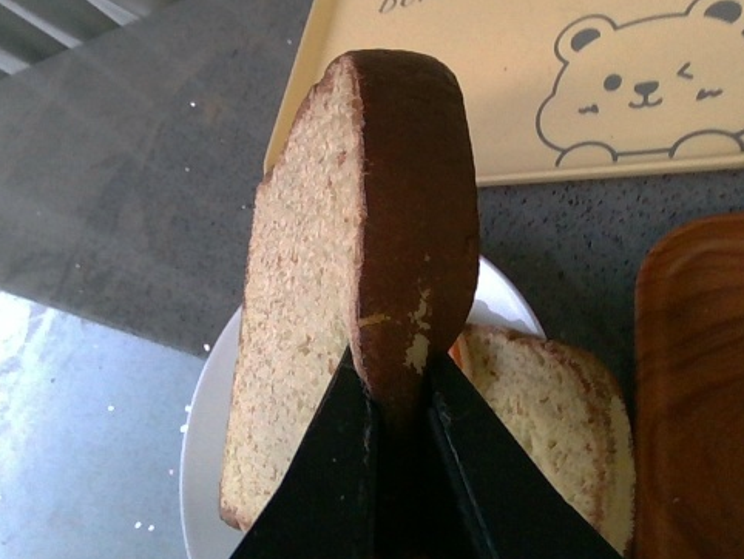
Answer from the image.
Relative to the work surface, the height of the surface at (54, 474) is 0.0cm.
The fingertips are 17.9cm off the work surface.
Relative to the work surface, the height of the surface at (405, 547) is 18.5cm.
